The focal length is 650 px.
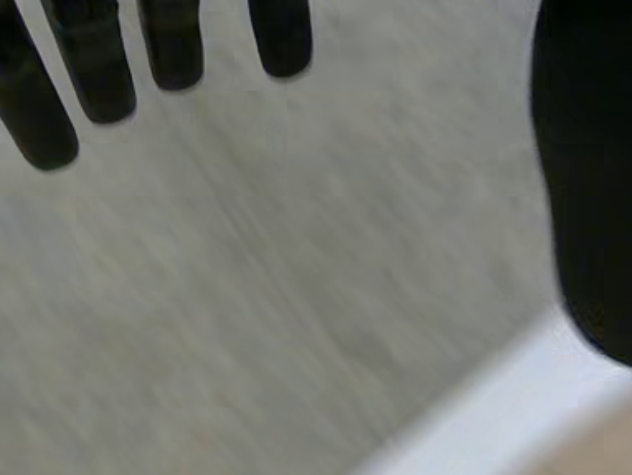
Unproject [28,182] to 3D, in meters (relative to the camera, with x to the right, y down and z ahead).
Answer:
(-0.258, -0.050, 0.575)

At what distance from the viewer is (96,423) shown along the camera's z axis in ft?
1.859

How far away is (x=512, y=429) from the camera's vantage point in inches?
21.72

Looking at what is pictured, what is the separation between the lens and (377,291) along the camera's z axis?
0.674m

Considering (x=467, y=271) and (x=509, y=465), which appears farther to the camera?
(x=467, y=271)

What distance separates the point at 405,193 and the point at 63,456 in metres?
0.424

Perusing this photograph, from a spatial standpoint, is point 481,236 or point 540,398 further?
point 481,236

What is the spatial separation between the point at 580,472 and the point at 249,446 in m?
0.299

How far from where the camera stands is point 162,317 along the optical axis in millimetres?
598

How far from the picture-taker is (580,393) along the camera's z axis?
54.1 cm

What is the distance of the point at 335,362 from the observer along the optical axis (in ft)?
2.130

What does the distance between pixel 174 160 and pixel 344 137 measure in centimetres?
17.8

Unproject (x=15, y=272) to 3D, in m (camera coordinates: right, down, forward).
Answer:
(-0.266, 0.031, 0.561)

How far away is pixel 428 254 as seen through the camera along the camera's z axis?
70.0cm

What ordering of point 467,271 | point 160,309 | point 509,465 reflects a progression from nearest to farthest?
point 509,465, point 160,309, point 467,271

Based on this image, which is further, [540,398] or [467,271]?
[467,271]

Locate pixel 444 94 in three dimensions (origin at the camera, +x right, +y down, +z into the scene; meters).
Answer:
(0.141, -0.156, 0.731)

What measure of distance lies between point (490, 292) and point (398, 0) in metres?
0.335

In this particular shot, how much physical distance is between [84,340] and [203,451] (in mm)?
151

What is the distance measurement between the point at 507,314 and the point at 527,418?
0.605ft

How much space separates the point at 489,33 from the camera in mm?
761

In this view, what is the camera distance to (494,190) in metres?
0.736

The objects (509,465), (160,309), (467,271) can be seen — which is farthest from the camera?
(467,271)
